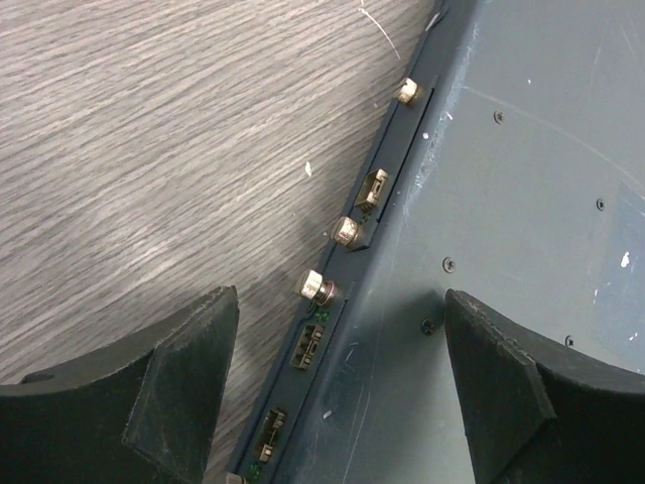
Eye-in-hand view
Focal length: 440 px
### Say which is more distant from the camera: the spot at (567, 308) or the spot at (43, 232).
the spot at (567, 308)

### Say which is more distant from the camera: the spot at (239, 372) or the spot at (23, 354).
the spot at (239, 372)

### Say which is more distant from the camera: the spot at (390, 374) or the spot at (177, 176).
the spot at (177, 176)

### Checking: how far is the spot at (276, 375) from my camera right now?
0.158 metres

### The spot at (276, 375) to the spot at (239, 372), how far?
0.015 metres

